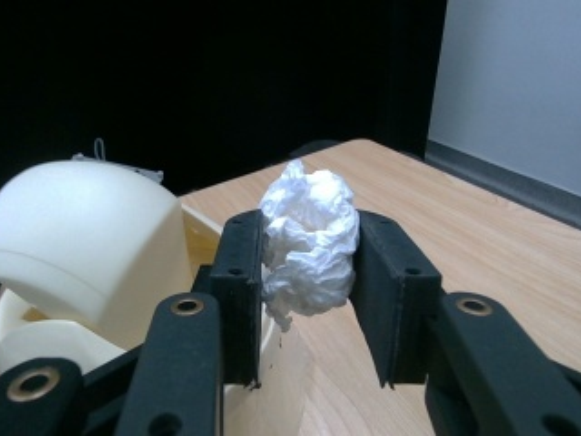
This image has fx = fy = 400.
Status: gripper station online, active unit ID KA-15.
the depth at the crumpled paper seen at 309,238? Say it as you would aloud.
four inches
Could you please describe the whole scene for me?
A black two-fingered gripper is holding a white crumpled wad above a table with a light wood-grain surface. Cream-coloured objects with smooth, curved surfaces are on the left. The background is mostly very dark, with a pale grey wall on the right.
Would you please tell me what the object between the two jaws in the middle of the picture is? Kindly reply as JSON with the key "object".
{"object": "crumpled paper"}
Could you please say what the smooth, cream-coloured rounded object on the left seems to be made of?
It seems to be made of plastic.
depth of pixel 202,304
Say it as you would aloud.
three inches
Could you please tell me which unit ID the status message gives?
The active unit ID is KA-15.
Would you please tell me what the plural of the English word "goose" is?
The plural of "goose" is "geese".
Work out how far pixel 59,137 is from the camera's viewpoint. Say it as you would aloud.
thirty-six inches
